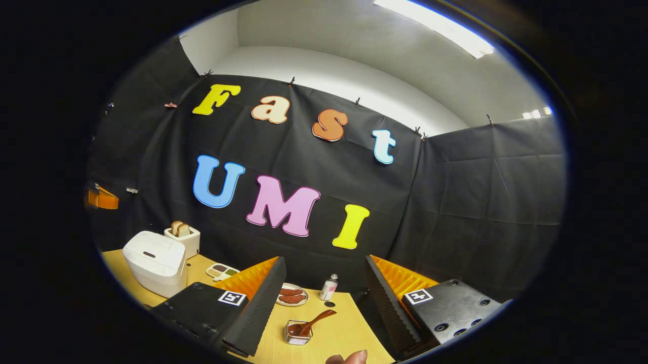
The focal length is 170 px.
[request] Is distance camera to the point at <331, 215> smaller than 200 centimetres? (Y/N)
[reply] Y
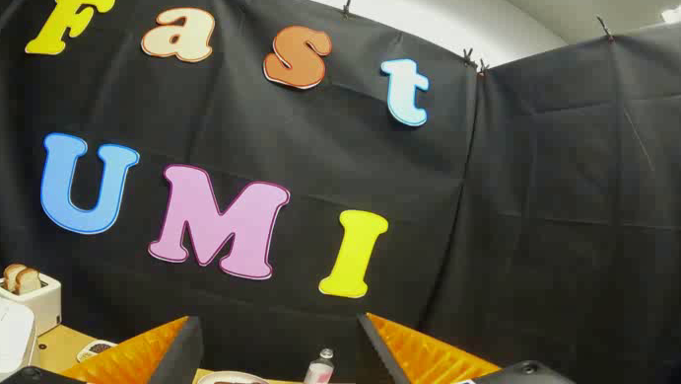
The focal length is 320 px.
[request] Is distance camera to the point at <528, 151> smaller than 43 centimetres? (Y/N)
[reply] N
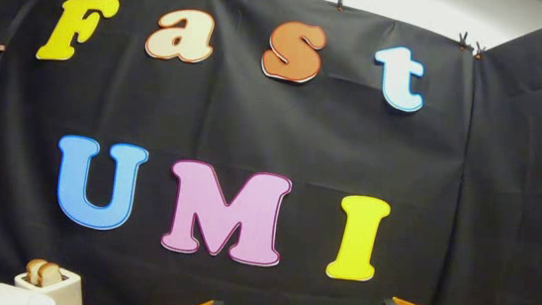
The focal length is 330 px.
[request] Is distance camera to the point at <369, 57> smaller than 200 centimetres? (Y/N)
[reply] Y
